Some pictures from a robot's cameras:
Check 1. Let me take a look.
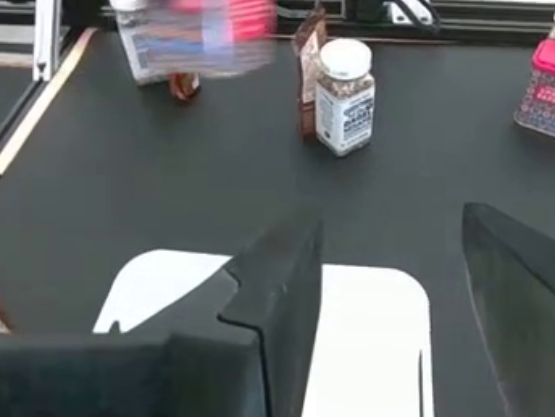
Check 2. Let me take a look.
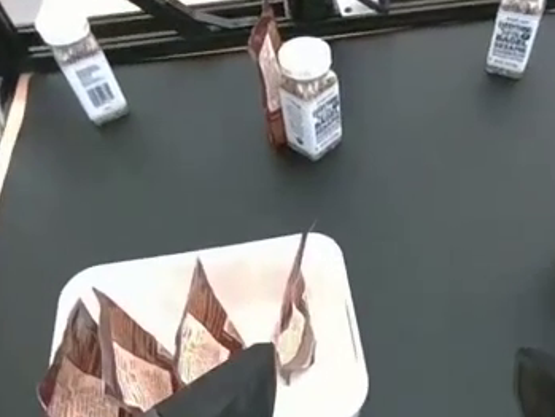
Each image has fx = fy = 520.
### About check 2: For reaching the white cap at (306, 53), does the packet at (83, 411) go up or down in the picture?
up

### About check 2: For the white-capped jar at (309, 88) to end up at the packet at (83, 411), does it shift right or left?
left

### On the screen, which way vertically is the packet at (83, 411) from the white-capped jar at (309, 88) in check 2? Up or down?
down

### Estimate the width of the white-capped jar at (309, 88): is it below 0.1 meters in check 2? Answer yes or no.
yes

